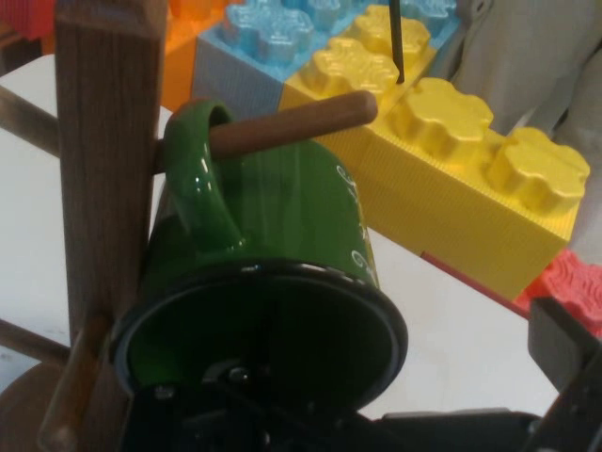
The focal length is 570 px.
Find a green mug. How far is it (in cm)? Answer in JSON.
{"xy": [260, 275], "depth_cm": 15.6}
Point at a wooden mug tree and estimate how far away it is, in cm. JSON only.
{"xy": [109, 40], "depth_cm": 12.6}
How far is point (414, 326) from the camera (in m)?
0.467
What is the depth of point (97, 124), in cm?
14.4
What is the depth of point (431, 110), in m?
0.812
